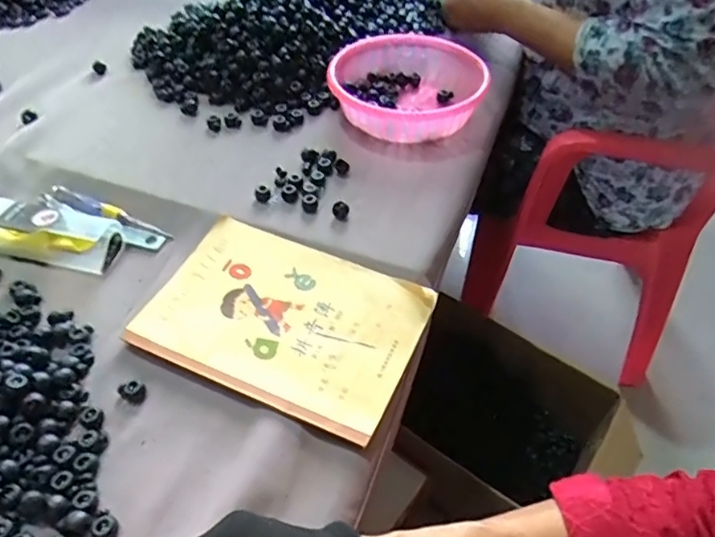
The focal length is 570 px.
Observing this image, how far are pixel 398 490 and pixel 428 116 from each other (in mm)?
470

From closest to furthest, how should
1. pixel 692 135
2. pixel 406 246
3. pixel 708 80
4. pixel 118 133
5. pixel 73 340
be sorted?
pixel 73 340 → pixel 406 246 → pixel 708 80 → pixel 118 133 → pixel 692 135

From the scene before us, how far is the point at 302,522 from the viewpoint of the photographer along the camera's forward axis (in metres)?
0.364

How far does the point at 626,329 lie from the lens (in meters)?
1.203

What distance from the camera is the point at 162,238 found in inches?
20.91

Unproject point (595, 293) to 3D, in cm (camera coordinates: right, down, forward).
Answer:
(48.0, 5.1, 115.7)

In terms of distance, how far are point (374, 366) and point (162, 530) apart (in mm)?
177

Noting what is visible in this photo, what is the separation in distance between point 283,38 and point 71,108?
0.827 feet

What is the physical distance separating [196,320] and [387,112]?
275 mm

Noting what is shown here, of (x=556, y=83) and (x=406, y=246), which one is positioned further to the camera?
(x=556, y=83)

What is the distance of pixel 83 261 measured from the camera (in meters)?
0.510

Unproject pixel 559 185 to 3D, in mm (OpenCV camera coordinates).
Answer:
(269, -110, 763)

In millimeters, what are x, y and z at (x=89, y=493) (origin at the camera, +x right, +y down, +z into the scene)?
(-171, 143, 366)

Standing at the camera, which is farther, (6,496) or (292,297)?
(292,297)

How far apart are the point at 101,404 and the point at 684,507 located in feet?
1.260

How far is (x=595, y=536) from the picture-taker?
32.0cm

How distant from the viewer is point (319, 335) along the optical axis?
449 mm

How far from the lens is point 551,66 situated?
70.1 centimetres

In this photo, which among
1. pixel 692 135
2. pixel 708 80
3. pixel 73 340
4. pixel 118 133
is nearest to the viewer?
pixel 73 340

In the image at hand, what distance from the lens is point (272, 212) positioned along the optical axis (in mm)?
533

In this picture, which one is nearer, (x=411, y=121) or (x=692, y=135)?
(x=411, y=121)

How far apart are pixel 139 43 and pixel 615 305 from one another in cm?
98.5

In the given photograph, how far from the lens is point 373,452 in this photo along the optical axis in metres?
0.393
